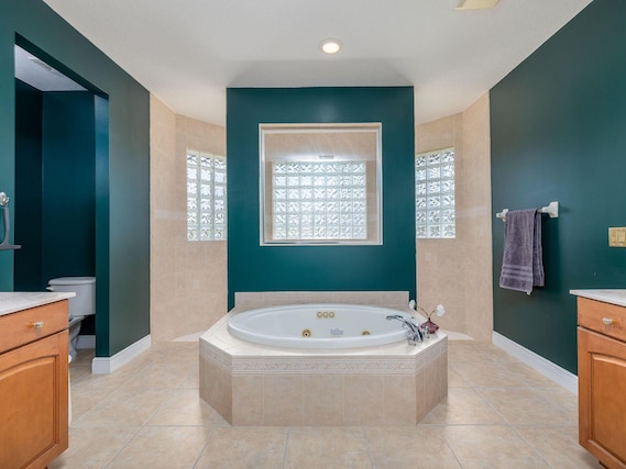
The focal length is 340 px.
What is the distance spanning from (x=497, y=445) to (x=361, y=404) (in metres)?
0.70

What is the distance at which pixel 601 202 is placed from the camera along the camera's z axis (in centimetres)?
205

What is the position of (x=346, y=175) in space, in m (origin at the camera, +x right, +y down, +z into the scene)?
(0.32, -0.58, 3.29)

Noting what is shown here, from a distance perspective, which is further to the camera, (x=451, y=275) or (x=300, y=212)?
(x=451, y=275)

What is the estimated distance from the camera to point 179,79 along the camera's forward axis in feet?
10.1

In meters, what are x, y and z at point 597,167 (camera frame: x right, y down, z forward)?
(1.77, -0.42, 2.07)

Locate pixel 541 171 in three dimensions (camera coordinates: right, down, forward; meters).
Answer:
(1.76, -0.48, 2.57)

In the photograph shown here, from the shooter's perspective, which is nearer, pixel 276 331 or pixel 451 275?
pixel 276 331

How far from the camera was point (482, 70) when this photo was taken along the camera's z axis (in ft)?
9.53

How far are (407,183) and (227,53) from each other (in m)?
1.90

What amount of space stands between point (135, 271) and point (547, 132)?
3.61m

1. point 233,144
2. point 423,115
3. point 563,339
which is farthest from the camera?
point 423,115

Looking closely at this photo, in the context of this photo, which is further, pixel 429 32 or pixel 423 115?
pixel 423 115

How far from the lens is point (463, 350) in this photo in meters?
3.08

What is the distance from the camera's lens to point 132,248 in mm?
3055

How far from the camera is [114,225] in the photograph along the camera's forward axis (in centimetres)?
280

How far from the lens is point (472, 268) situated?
143 inches

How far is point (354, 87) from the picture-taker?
3.20 meters

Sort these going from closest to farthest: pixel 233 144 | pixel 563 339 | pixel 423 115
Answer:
1. pixel 563 339
2. pixel 233 144
3. pixel 423 115

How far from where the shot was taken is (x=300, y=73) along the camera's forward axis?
2949mm

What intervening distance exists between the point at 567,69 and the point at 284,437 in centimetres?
295

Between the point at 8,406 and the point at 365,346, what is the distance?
62.3 inches

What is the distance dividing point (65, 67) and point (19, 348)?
196 cm
